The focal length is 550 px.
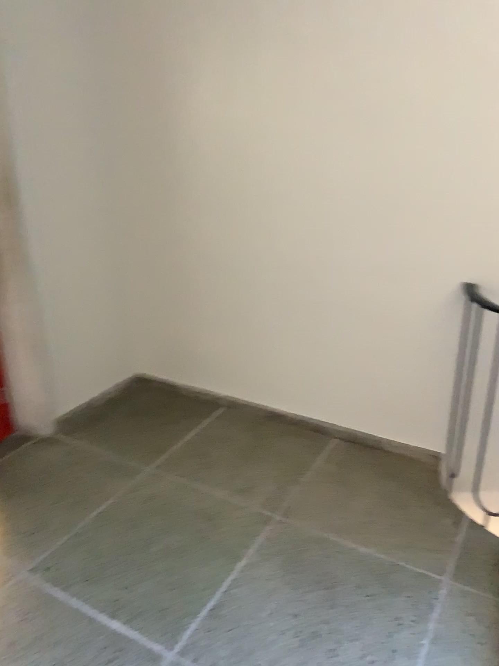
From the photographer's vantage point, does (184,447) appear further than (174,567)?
Yes

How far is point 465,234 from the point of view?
2.22 m

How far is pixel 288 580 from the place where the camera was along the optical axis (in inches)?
77.3

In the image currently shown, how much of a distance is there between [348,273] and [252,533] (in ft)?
3.94

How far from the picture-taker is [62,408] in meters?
3.00

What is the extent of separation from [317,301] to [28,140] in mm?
1533

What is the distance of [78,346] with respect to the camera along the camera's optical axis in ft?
9.98

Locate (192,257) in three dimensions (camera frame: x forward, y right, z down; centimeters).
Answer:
(292, -30, -36)

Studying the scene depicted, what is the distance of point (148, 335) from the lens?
327 centimetres

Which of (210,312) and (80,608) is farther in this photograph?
(210,312)

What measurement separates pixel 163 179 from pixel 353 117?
104 centimetres

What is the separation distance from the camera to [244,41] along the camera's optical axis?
242 centimetres

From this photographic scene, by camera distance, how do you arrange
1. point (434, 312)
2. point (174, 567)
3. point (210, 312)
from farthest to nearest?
point (210, 312) → point (434, 312) → point (174, 567)

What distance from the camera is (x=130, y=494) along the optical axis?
241 centimetres

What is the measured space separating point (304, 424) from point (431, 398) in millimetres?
689

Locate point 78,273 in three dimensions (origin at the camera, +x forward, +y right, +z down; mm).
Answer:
(2961, -914, -281)

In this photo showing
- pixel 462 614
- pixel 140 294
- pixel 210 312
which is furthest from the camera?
pixel 140 294

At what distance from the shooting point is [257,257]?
2.74 meters

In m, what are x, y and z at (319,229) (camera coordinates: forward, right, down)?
(2.53, 0.33, -0.44)

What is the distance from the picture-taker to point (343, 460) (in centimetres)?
264

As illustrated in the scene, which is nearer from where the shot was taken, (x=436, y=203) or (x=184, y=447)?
(x=436, y=203)

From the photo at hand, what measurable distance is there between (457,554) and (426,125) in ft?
5.40

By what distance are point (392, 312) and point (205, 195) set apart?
1.08 metres
